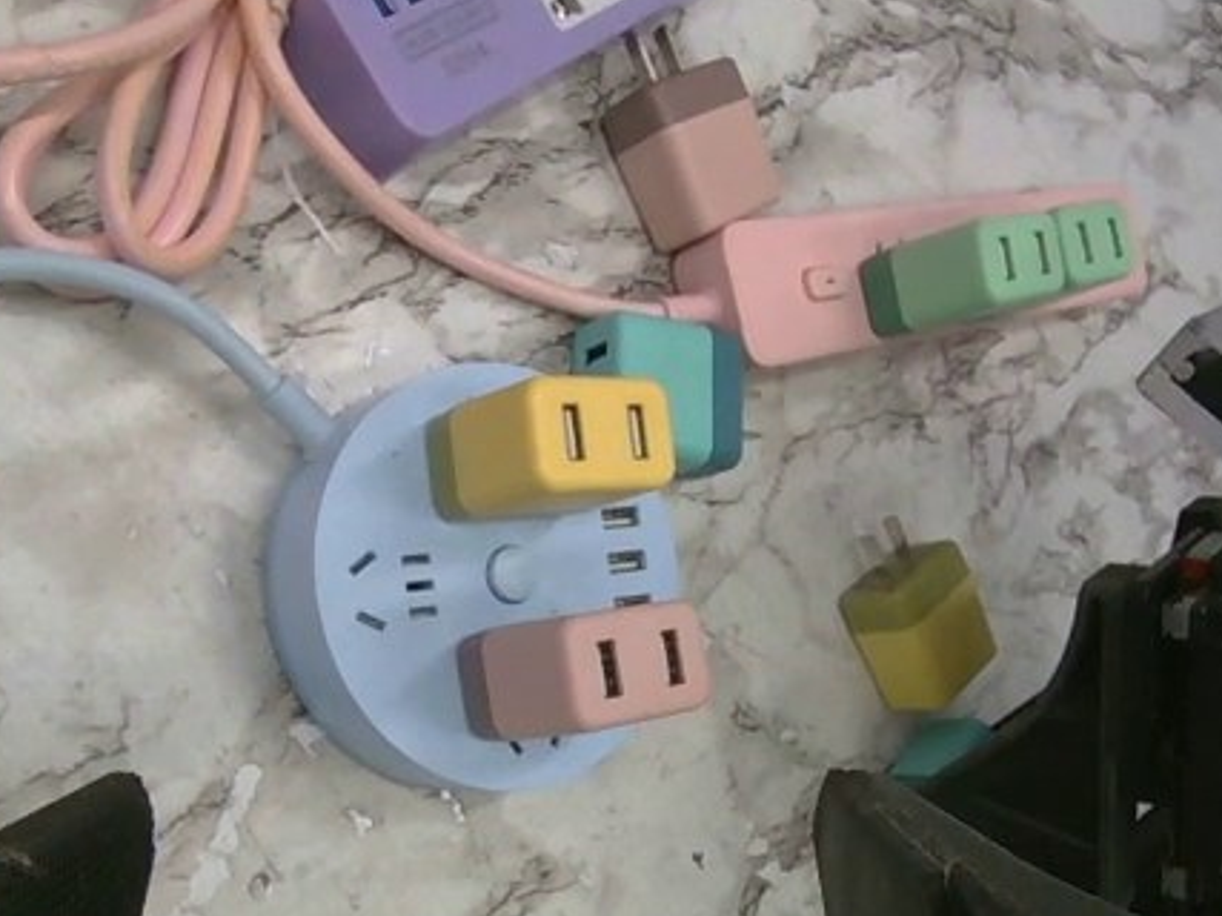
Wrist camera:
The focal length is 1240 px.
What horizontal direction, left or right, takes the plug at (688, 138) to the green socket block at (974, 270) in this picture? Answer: right
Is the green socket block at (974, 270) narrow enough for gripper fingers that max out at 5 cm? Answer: yes
